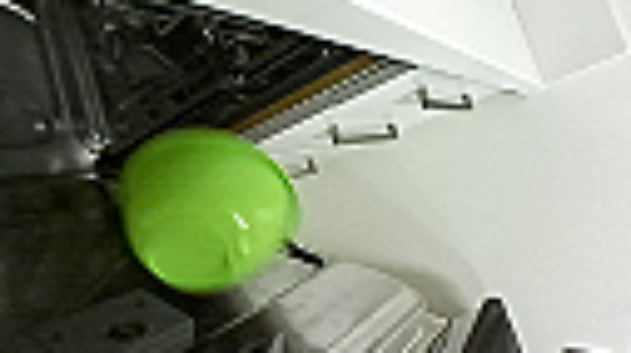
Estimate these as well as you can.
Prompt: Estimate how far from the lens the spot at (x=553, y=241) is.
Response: 1001mm

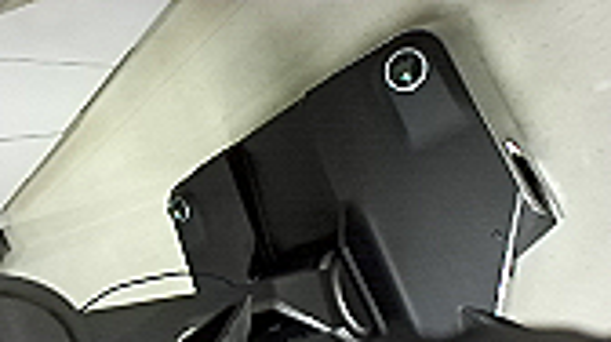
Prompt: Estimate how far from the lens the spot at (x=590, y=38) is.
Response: 541mm

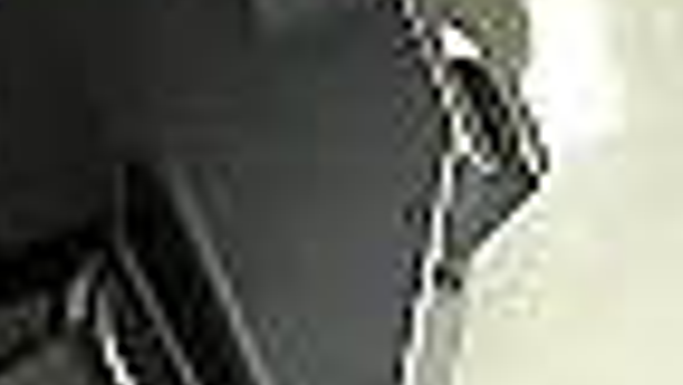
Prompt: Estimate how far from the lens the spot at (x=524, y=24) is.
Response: 793mm

